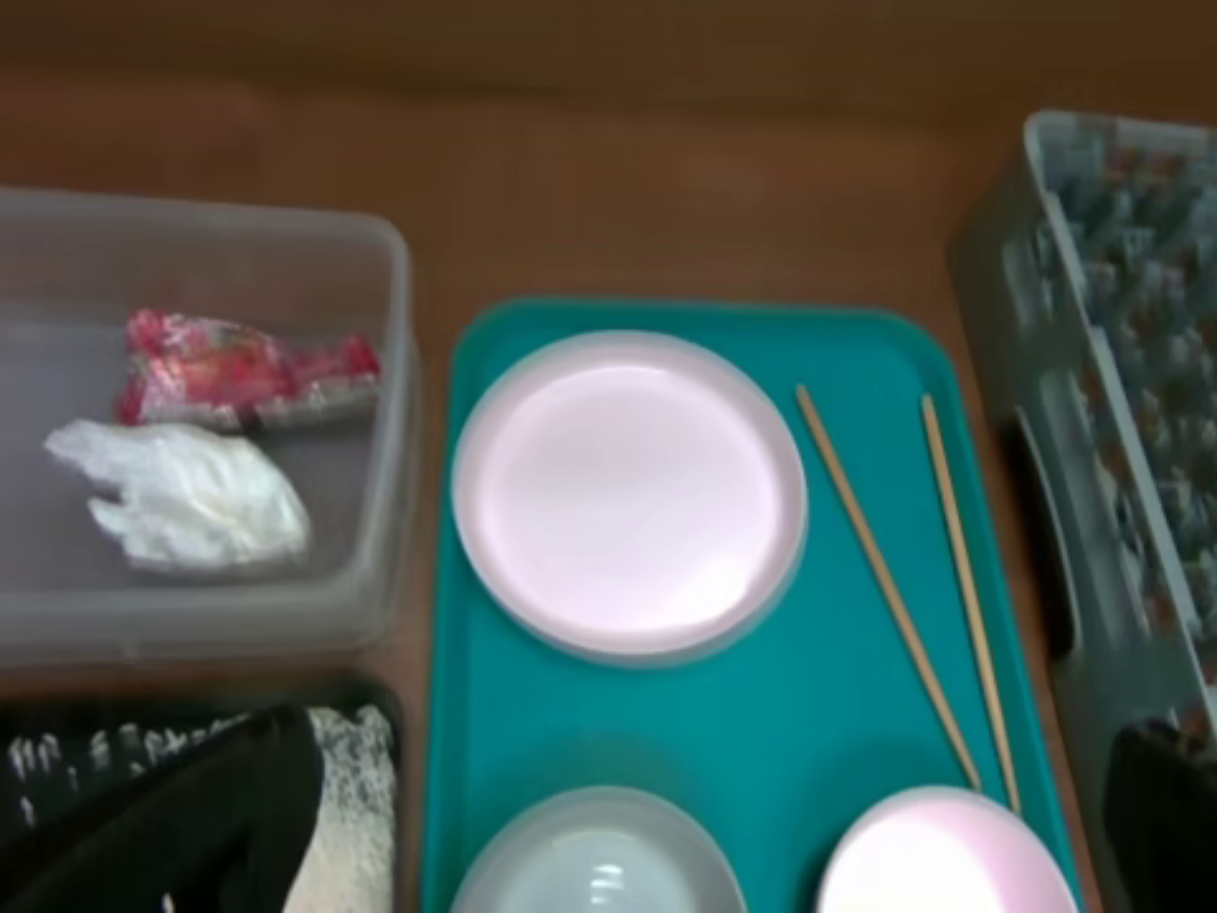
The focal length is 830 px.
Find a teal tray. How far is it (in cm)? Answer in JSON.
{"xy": [774, 734], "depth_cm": 41.4}
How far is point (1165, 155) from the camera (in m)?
0.537
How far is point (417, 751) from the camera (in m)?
0.378
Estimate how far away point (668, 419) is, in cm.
47.0
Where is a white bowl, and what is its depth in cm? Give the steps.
Position in the image: (627, 478)
Edge pixels: (452, 498), (804, 498)
Span in the image = 804 - 452 = 352 px
Physical span ≈ 18.4 cm
Distance from the camera = focal length · physical span / span in the image = 830 · 18.4 / 352 = 43.4 cm
